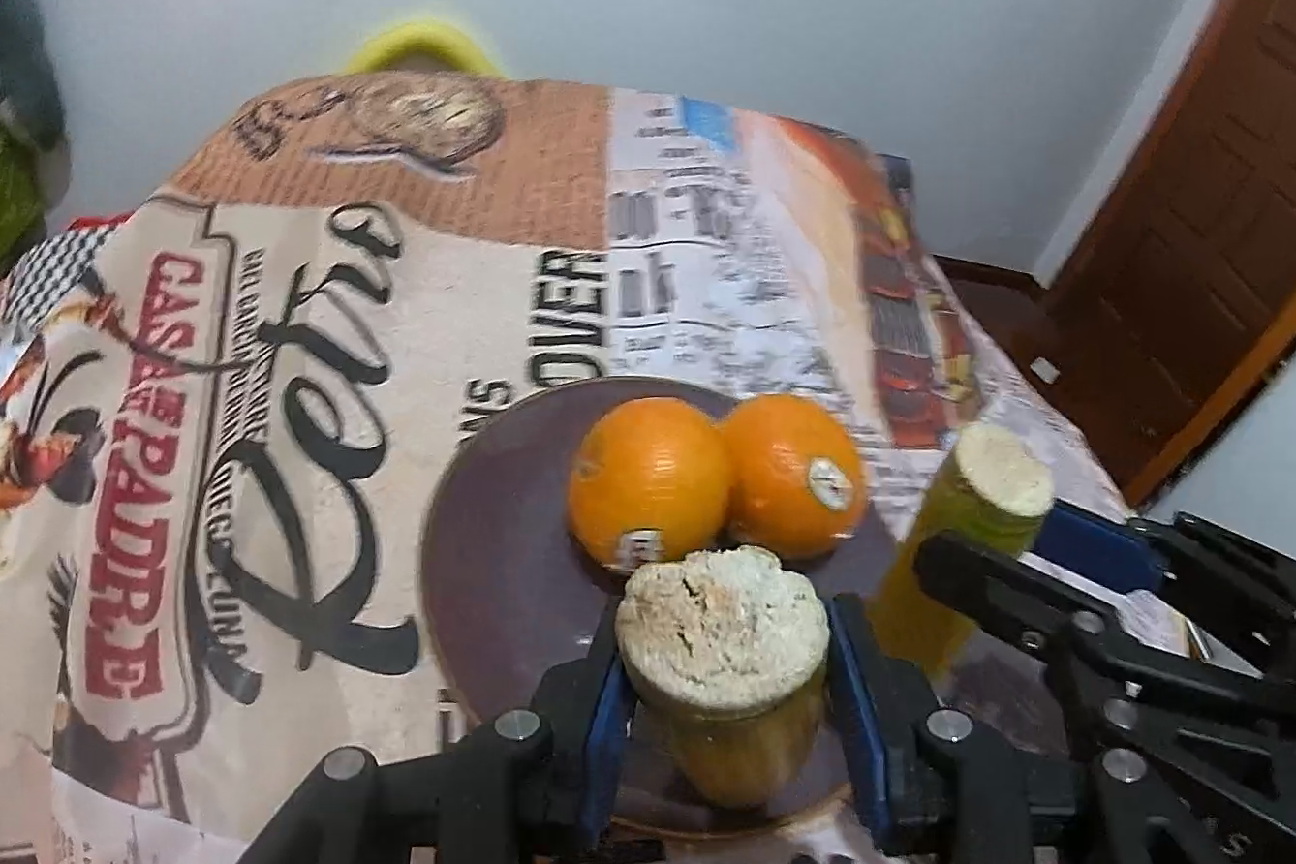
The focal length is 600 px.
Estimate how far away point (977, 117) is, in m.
1.383
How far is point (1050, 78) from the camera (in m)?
1.309
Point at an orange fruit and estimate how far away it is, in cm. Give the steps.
Location: (651, 472)
Edges: (567, 502), (728, 461)
Apparent span = sqrt((728 - 567)**2 + (502 - 461)**2) = 166 px
Real span ~ 5.6 cm
Distance from the camera = focal length * real span / apparent span = 600 * 5.6 / 166 = 20.2 cm
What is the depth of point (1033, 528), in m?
0.136
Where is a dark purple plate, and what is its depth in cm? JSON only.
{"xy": [511, 595], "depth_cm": 19.2}
